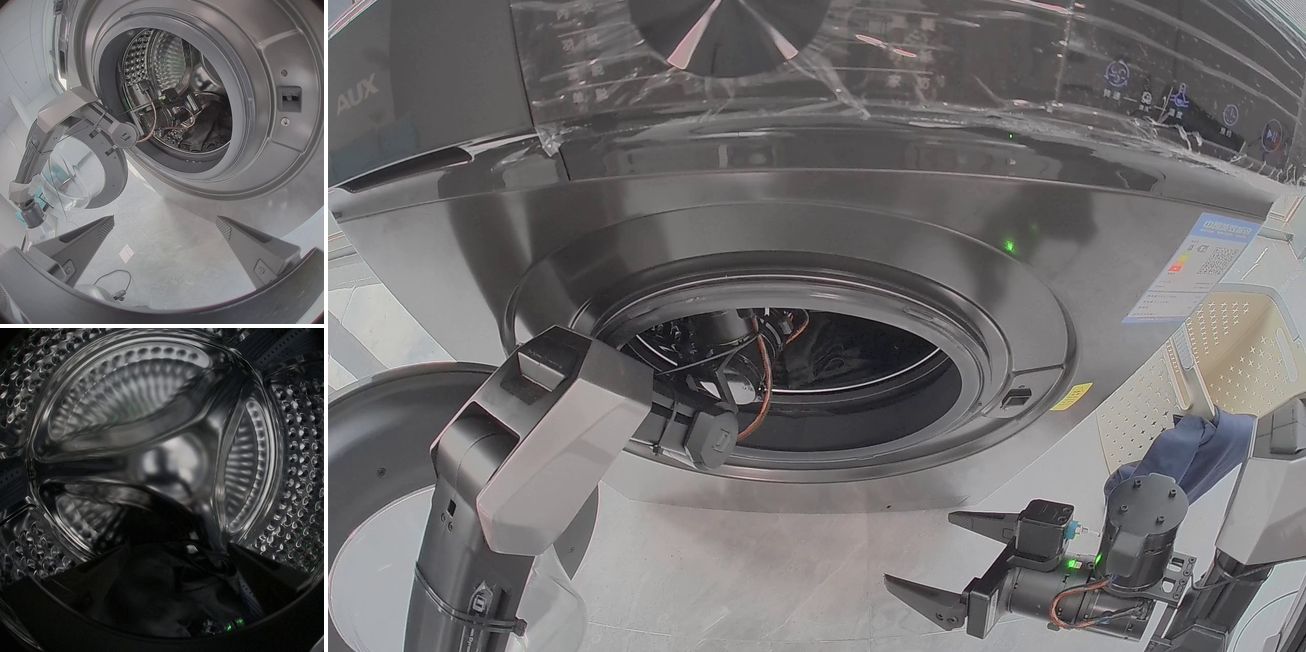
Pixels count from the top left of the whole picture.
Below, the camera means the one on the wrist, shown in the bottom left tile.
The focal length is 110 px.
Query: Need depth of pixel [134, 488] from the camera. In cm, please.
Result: 13.3
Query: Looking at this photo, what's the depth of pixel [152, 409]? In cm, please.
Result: 10.8
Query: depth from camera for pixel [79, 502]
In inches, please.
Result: 6.0
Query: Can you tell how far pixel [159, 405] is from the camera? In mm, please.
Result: 107
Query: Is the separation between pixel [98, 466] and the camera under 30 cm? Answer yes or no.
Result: yes
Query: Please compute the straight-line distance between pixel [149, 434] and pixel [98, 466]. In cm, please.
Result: 7.3
